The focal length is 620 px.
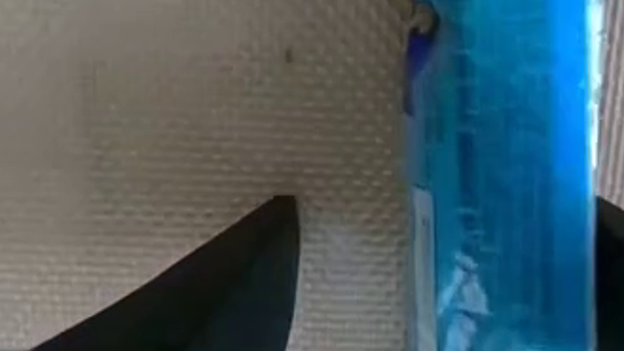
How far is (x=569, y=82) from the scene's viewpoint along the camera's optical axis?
0.247ft

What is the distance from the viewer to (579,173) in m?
0.079

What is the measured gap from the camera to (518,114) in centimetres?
7.8

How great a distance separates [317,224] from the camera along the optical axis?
0.363 ft

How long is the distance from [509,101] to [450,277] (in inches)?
1.09

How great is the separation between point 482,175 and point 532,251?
13 mm

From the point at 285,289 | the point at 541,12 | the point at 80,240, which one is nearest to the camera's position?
the point at 541,12

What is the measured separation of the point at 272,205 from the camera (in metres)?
0.101

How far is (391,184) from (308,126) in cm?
1.8

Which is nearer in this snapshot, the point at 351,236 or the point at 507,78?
the point at 507,78

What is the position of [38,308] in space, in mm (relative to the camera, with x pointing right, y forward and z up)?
(-49, 120, -24)

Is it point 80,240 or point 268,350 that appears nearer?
point 268,350

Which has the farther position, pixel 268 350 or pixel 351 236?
pixel 351 236

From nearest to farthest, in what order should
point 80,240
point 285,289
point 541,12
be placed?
1. point 541,12
2. point 285,289
3. point 80,240

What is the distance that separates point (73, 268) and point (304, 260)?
0.041m

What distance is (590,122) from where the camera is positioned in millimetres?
77

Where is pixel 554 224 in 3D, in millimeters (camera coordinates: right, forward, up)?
(33, 82, -7)

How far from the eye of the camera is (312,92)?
102mm

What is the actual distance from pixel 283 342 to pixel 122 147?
4.3cm

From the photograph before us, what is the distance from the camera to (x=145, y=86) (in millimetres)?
104

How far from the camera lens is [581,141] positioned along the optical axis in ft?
0.254

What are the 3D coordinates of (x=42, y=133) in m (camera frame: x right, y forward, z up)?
(-0.045, 0.108, 0.007)

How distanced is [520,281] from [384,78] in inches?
1.52
